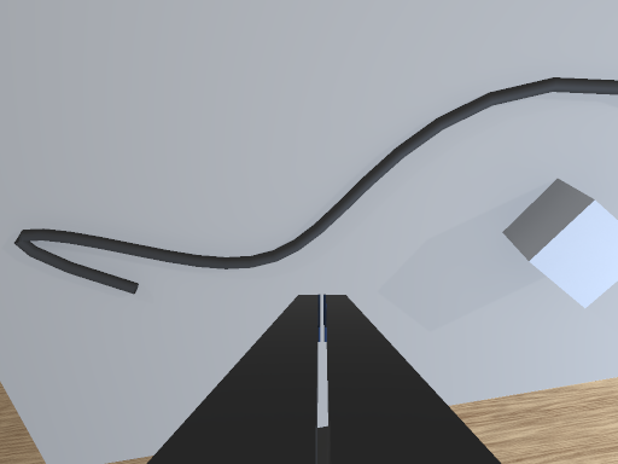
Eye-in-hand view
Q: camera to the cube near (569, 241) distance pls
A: ~20.9cm
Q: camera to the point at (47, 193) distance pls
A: ~25.1cm
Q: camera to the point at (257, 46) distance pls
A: ~22.1cm
